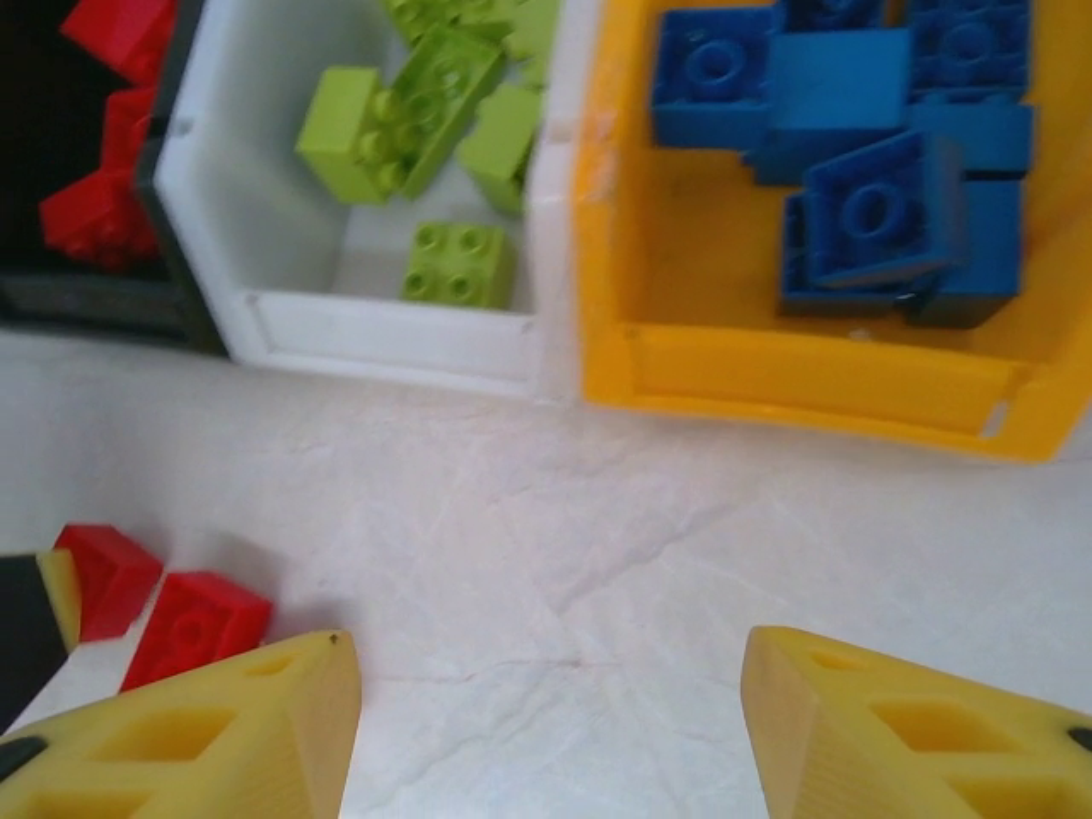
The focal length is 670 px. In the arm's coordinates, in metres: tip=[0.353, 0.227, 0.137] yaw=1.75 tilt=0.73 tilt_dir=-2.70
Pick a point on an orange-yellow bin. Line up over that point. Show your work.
Orange-yellow bin: at (802, 377)
Where the gripper would land: (637, 614)
Error right in the picture ≈ 0.050 m
Error up in the picture ≈ 0.060 m
Picture right, in the arm's axes = (cos(yaw), sin(yaw)) = (cos(1.75), sin(1.75)) = (-0.178, 0.984)
Picture up, in the arm's axes = (-sin(yaw), cos(yaw)) = (-0.984, -0.178)
Move = error right × picture right + error up × picture up = 0.050 × (-0.178, 0.984) + 0.060 × (-0.984, -0.178) = (-0.068, 0.039) m
Target = tip + move = (0.353, 0.227) + (-0.068, 0.039) = (0.285, 0.266) m
Length of the move = √((-0.068)² + 0.039²) = 0.078 m
Lined up before moving (within 0.02 m)? 0.078 ≥ 0.02, so no
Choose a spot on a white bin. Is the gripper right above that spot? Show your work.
White bin: at (393, 325)
Where the gripper would land: (637, 614)
Error right in the picture ≈ -0.064 m
Error up in the picture ≈ 0.085 m
Picture right, in the arm's axes = (cos(yaw), sin(yaw)) = (cos(1.75), sin(1.75)) = (-0.178, 0.984)
Picture up, in the arm's axes = (-sin(yaw), cos(yaw)) = (-0.984, -0.178)
Move = error right × picture right + error up × picture up = -0.064 × (-0.178, 0.984) + 0.085 × (-0.984, -0.178) = (-0.072, -0.078) m
Target = tip + move = (0.353, 0.227) + (-0.072, -0.078) = (0.281, 0.149) m
Length of the move = √((-0.072)² + (-0.078)²) = 0.106 m
Lined up (within 0.02 m)? 0.106 ≥ 0.02, so no
